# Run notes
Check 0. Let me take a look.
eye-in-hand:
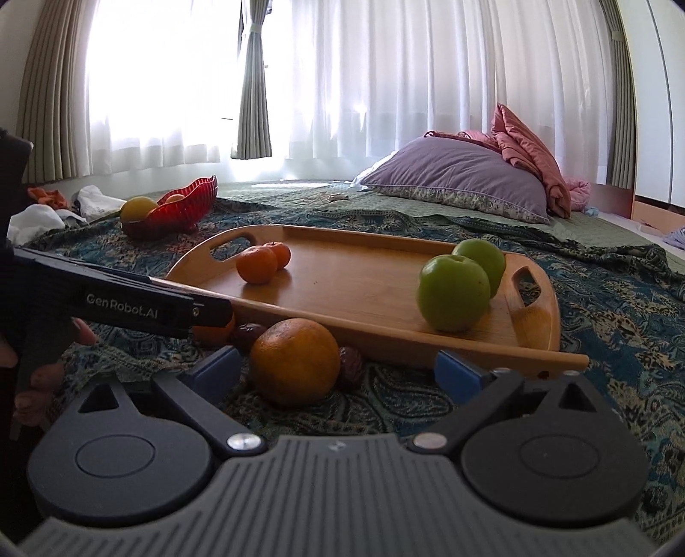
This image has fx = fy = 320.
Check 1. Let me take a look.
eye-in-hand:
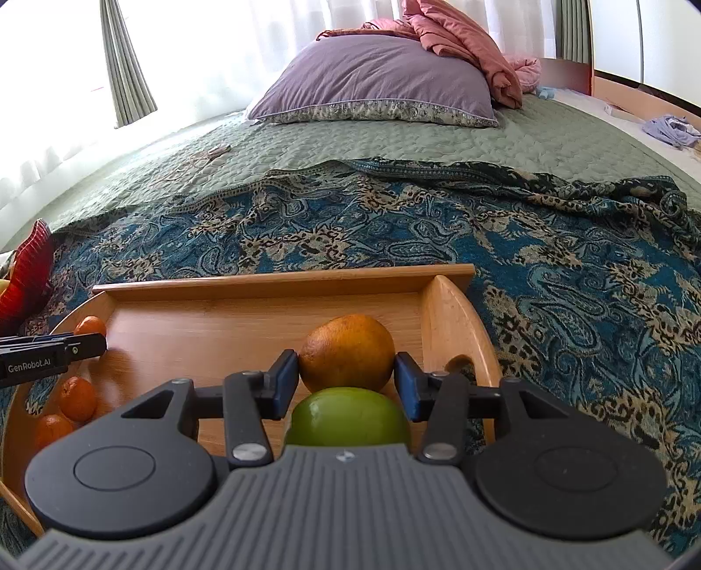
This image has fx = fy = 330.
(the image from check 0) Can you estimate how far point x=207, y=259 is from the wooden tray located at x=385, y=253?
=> I'd say 22.1 cm.
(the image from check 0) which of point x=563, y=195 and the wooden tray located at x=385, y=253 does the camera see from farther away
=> The more distant is point x=563, y=195.
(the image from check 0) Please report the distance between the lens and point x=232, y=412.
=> 15.4 cm or so.
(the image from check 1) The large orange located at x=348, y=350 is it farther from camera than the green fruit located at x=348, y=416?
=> Yep.
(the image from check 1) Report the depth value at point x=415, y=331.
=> About 20.9 cm.
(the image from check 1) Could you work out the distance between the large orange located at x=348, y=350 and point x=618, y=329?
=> The distance is about 20.8 cm.
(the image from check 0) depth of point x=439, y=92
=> About 146.1 cm from the camera.
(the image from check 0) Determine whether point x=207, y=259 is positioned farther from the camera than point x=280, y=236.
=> Nope.
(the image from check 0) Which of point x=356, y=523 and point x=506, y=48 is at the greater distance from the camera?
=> Farther: point x=506, y=48
